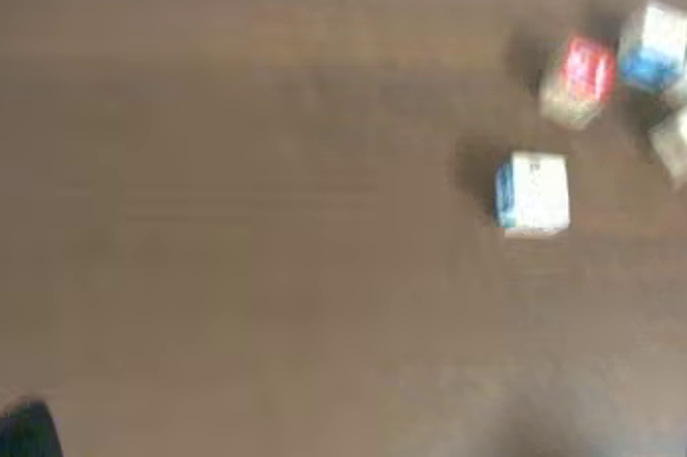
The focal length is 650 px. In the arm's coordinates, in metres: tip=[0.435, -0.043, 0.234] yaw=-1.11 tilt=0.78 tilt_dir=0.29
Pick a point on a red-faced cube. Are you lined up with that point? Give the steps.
Red-faced cube: at (579, 82)
Spot straight below the gripper: (294, 417)
Error right in the image ≈ 0.154 m
Error up in the image ≈ 0.188 m
Image right, in the arm's axes = (cos(yaw), sin(yaw)) = (cos(-1.11), sin(-1.11)) = (0.445, -0.896)
Image up, in the arm's axes = (-sin(yaw), cos(yaw)) = (0.896, 0.445)
Move = error right * image right + error up * image up = 0.154 * (0.445, -0.896) + 0.188 * (0.896, 0.445) = (0.237, -0.054) m
Target = tip + move = (0.435, -0.043) + (0.237, -0.054) = (0.672, -0.097) m
Length of the move = sqrt(0.237^2 + (-0.054)^2) = 0.243 m
Lined up (within 0.02 m)? 0.243 >= 0.02, so no
